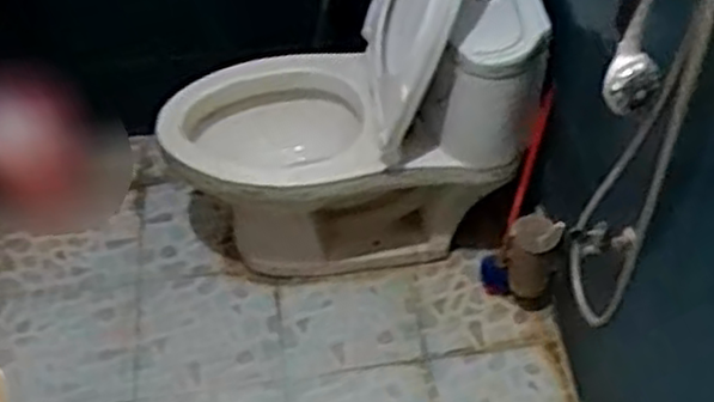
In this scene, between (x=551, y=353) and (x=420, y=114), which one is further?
(x=551, y=353)

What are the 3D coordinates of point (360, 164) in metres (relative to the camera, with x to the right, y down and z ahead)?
(0.012, -0.066, 1.660)

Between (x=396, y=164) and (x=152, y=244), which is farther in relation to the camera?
(x=152, y=244)

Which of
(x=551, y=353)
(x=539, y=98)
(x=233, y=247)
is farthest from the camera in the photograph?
(x=233, y=247)

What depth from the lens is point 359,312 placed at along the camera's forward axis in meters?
1.871

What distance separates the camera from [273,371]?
1788 millimetres

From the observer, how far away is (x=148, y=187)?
6.944 feet

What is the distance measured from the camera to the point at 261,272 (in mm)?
1941

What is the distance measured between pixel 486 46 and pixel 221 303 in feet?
2.722

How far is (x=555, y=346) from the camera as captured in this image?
176.5cm

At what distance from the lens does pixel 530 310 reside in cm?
183.7

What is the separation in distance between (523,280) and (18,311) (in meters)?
1.037

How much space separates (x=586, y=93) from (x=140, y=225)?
3.543 ft

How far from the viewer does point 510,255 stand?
179.2 centimetres

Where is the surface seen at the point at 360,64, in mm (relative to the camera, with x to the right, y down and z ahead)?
(15, -280, 1835)

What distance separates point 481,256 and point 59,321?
2.957ft

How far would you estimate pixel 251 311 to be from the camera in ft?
6.180

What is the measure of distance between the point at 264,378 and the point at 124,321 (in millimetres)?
338

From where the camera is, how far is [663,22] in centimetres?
88.0

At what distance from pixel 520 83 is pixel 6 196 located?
3.739 feet

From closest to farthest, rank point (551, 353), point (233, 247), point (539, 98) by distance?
point (539, 98) → point (551, 353) → point (233, 247)

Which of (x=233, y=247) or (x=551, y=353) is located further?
(x=233, y=247)

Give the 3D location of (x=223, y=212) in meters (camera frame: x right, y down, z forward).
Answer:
(-0.295, 0.032, 2.006)
